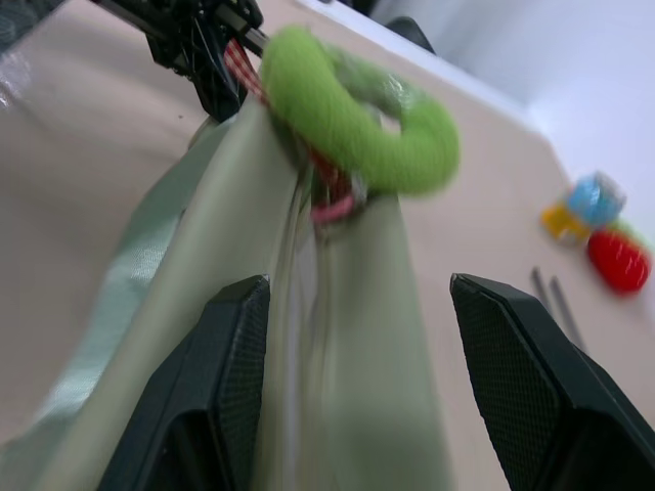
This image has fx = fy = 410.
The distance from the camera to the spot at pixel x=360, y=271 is 13 centimeters.
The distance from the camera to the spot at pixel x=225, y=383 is 6 centimeters.
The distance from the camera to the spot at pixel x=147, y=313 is 8 centimeters.
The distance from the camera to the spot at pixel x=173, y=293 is 9 centimeters.
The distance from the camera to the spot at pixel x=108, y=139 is 28 centimeters.
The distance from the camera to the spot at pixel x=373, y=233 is 13 centimeters.
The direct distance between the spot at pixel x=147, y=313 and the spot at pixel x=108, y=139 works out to 24 centimeters.
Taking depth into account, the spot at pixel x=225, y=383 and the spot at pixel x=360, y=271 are 7 centimeters apart.
